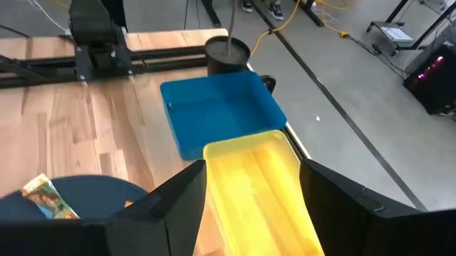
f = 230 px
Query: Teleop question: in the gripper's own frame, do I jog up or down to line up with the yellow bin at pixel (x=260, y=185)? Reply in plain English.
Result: For pointing at the yellow bin at pixel (x=260, y=185), the required vertical shift in the gripper's frame is down.
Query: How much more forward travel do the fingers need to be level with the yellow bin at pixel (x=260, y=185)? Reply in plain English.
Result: Ignoring sideways offset, the yellow bin at pixel (x=260, y=185) is ahead of the fingertips along the gripper's pointing direction by 32.3 cm.
